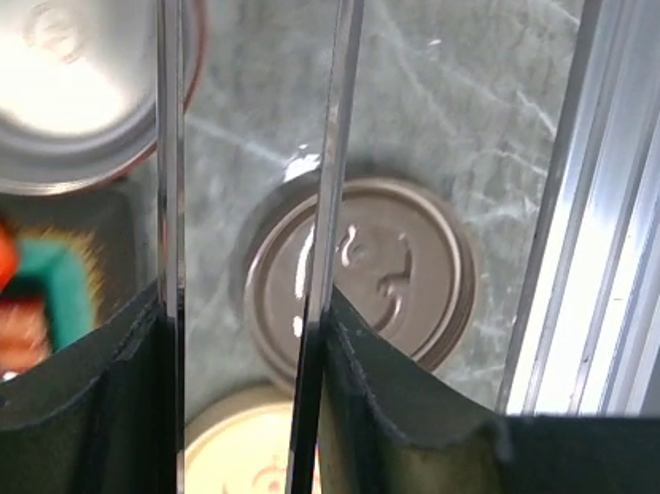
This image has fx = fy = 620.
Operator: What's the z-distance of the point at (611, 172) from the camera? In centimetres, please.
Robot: 33.5 cm
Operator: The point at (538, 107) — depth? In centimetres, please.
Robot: 31.3 cm
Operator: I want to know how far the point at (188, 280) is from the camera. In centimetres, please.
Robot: 29.1 cm
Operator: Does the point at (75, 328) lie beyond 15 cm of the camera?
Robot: yep
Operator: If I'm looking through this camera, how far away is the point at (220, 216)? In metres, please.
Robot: 0.286 m
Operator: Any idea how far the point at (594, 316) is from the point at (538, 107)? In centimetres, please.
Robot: 12.7 cm
